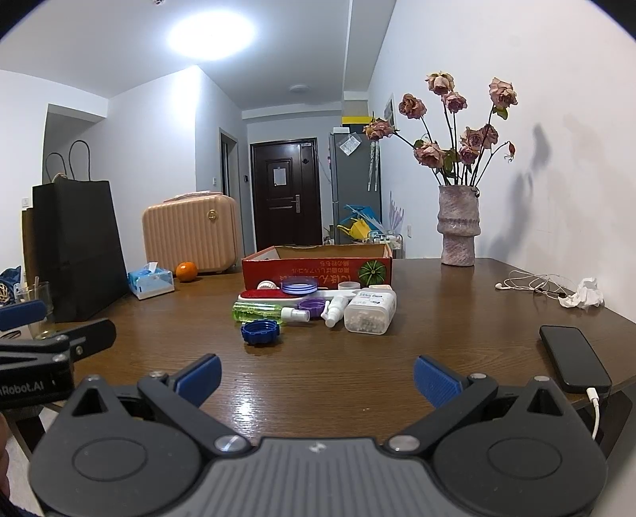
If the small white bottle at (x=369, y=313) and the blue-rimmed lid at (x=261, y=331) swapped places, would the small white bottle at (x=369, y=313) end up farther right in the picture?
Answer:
No
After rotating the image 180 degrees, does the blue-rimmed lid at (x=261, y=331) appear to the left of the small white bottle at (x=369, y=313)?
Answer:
No
